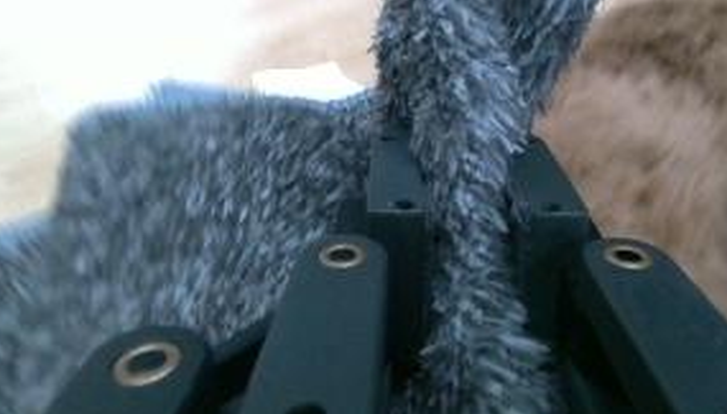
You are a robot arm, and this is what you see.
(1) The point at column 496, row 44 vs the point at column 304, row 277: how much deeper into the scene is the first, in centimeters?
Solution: 3
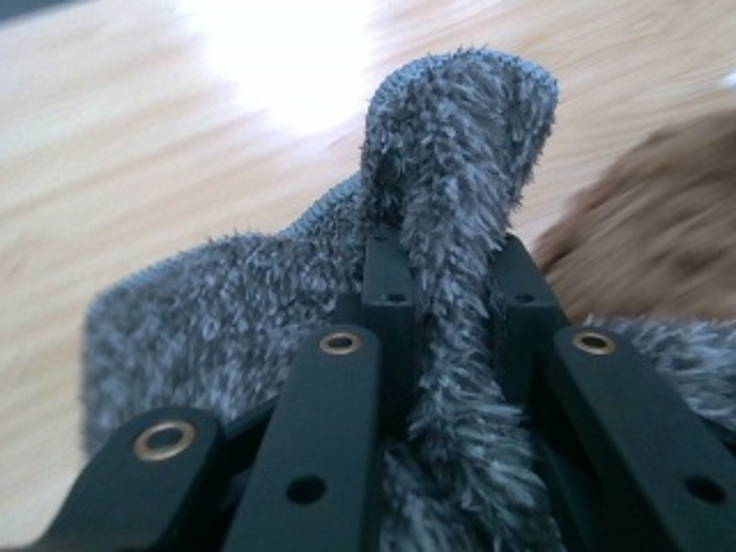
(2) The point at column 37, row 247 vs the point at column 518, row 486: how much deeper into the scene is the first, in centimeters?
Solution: 18
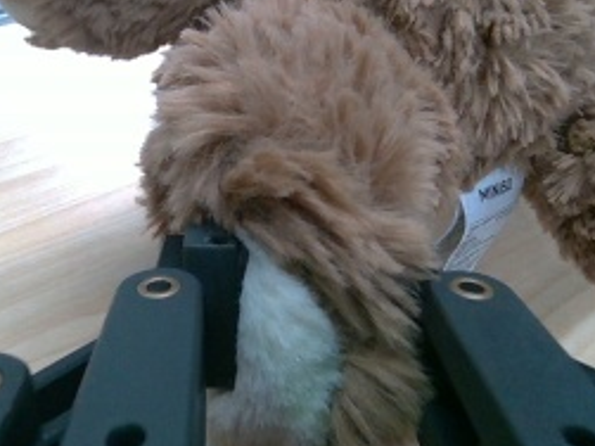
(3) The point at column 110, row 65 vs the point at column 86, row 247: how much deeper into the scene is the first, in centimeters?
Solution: 10
